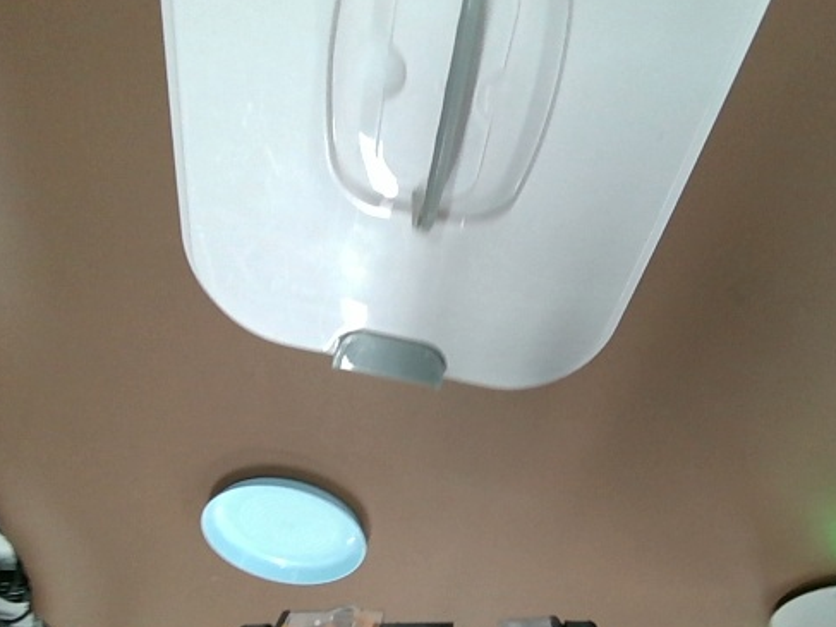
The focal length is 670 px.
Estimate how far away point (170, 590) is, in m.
0.89
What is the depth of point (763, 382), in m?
0.58
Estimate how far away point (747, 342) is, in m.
0.55
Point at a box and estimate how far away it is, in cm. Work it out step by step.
Position in the image: (594, 198)
Opposite edges: (177, 190), (682, 190)
Apparent size = 682 - 177 = 505 px
Actual size ≈ 24.6 cm
Distance from the camera = focal length × actual size / apparent size = 670 × 24.6 / 505 = 32.6 cm
